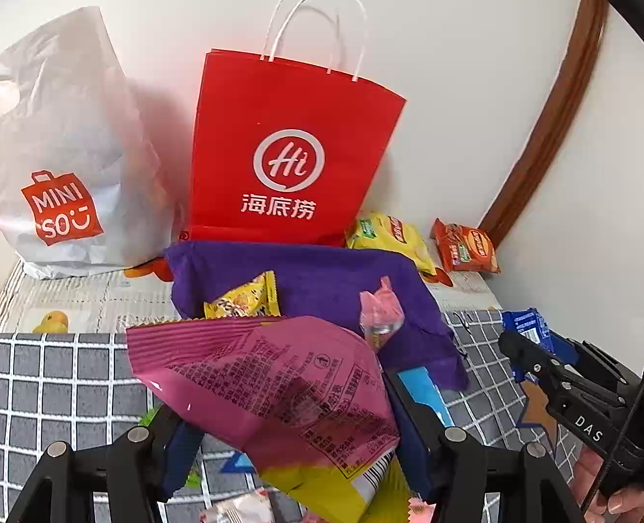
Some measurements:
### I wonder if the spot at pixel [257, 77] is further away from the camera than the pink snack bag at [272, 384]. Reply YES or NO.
YES

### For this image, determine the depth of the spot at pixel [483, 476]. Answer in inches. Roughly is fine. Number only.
2

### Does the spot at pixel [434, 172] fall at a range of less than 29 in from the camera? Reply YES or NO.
YES

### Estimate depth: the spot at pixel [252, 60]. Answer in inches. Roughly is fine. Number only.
10

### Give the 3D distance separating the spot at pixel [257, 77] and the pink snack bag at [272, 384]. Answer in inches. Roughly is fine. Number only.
12

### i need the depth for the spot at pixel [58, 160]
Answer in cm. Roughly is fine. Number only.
19

